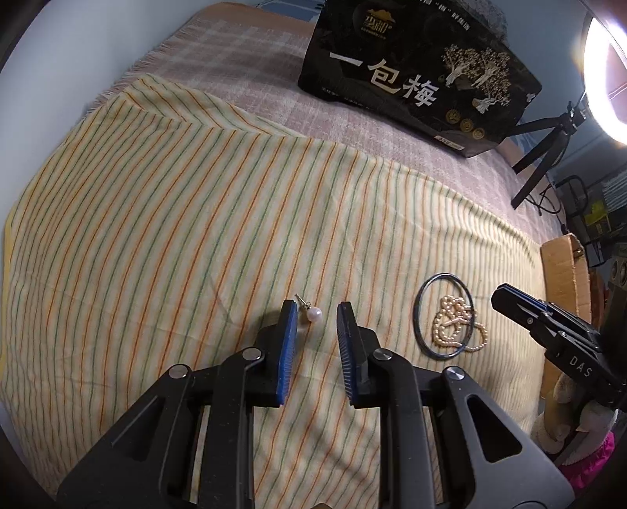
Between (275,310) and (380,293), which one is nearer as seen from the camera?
(275,310)

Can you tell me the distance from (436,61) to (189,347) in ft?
0.942

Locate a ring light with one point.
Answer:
(605,70)

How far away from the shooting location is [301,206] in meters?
0.155

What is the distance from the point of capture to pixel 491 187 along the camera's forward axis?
0.254 metres

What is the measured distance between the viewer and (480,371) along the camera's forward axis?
165mm

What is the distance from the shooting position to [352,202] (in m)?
0.169

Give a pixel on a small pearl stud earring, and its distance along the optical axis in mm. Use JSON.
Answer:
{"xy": [311, 312], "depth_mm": 135}

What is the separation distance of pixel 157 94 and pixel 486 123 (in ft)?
1.070

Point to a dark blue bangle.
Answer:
(444, 315)

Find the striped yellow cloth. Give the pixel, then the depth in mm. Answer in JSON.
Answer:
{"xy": [195, 235], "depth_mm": 129}

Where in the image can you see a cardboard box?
[564,270]

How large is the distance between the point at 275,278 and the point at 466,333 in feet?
0.553

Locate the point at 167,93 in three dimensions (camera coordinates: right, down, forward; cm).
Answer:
(-11.9, -12.6, 14.0)

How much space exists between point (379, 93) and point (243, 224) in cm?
17.4

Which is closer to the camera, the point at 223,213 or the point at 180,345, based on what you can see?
the point at 180,345

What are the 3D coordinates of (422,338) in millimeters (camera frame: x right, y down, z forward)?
(80, 68, 158)

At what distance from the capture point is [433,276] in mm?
174

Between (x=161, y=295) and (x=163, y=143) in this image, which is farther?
(x=163, y=143)

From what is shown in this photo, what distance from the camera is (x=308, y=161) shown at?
16.5 cm

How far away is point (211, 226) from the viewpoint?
0.133 m

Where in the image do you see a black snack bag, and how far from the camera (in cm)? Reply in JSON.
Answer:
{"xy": [420, 74], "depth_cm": 16.4}

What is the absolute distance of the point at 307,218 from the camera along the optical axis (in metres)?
0.154
